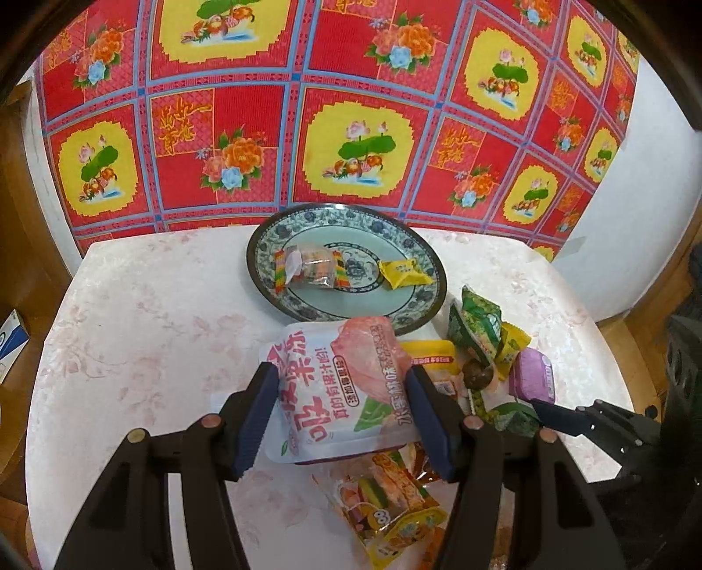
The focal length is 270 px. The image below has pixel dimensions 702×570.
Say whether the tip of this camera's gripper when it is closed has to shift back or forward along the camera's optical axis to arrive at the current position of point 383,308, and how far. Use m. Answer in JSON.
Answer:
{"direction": "forward", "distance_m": 0.081}

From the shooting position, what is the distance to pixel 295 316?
0.175 meters

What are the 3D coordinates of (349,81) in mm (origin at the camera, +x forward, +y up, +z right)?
(187, 199, 8)

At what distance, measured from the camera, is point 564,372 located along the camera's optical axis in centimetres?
19.9

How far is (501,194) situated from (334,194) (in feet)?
0.801

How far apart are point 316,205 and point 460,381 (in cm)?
22.2

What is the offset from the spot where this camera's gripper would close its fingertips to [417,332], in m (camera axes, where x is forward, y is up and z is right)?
(0.076, 0.008, 0.062)

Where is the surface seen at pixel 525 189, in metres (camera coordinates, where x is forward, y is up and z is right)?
(0.312, 0.166, 0.283)

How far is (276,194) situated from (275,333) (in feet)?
0.531

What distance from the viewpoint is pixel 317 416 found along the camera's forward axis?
10.5 cm

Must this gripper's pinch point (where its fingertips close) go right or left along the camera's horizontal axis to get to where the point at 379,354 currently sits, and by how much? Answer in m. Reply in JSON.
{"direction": "right", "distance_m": 0.019}

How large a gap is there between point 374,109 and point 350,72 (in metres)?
0.046

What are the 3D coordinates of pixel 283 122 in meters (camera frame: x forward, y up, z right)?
(0.209, 0.166, -0.053)

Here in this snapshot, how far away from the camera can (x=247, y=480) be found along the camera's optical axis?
0.381 ft

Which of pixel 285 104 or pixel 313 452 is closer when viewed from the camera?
pixel 313 452

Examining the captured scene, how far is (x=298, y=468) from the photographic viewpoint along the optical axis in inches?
5.00

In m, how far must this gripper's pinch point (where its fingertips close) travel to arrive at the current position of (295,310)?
0.070

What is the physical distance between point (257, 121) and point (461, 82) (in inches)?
8.44

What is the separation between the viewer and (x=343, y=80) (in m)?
0.185

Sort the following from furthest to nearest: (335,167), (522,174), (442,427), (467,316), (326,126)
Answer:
(522,174) > (335,167) > (326,126) > (467,316) > (442,427)

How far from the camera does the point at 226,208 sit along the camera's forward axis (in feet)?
0.871

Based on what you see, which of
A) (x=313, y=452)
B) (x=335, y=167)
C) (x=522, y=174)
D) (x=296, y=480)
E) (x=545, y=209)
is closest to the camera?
(x=313, y=452)

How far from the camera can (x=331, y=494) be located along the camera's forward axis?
0.380 feet

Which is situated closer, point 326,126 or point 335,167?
point 326,126

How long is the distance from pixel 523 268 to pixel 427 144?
8.16 inches

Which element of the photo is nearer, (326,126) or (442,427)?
(442,427)

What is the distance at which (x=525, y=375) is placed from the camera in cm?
17.4
